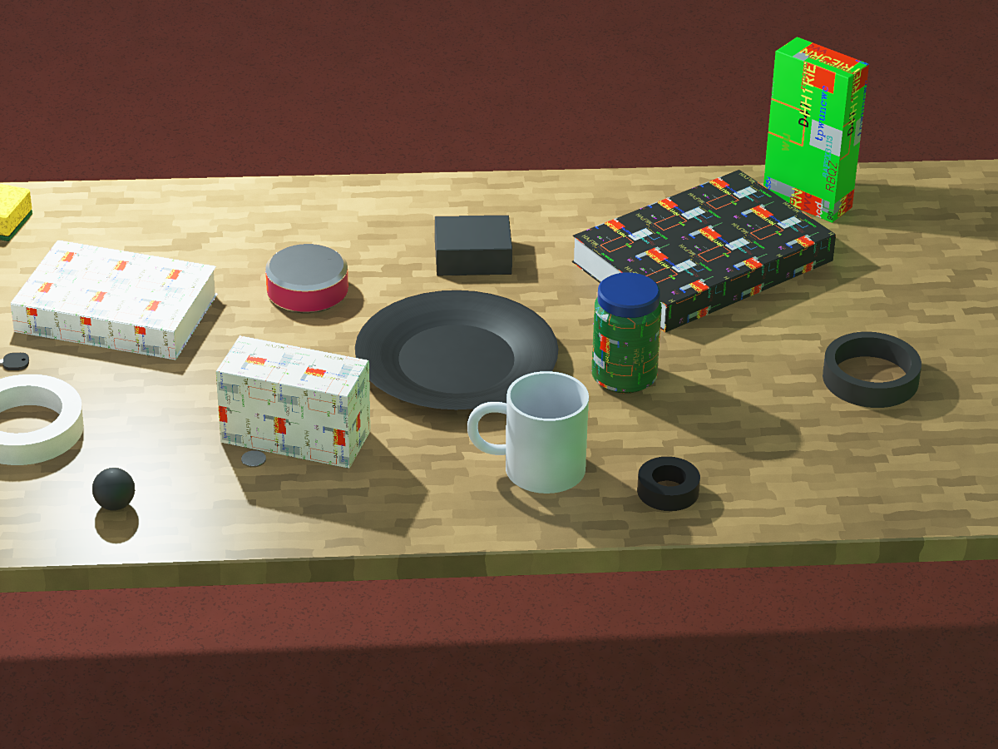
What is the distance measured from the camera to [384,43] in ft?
14.169

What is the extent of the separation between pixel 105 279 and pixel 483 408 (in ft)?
1.539

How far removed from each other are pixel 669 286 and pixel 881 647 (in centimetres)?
77.4

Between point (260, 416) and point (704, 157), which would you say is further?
point (704, 157)

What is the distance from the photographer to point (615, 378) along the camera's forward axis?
2415 mm

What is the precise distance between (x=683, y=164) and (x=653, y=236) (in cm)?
143.2

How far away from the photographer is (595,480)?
2.320 m

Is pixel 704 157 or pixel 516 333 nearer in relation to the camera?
pixel 516 333

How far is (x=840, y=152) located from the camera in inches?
103.61

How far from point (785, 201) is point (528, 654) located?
729 mm

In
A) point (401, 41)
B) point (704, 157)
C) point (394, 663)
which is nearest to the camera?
point (394, 663)

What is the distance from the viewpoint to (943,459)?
2.353m

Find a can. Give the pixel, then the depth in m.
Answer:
(307,278), 2.523 m

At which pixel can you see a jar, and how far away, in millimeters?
(626, 333), 2380 millimeters

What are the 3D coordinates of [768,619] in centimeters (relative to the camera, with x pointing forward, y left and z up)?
(312.5, -34.3, -31.2)

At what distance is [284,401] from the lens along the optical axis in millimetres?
2304

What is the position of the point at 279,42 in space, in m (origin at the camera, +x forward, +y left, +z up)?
(4.318, 0.386, 0.585)

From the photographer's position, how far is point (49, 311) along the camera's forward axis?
247.2 centimetres

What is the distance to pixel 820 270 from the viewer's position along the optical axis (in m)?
2.611
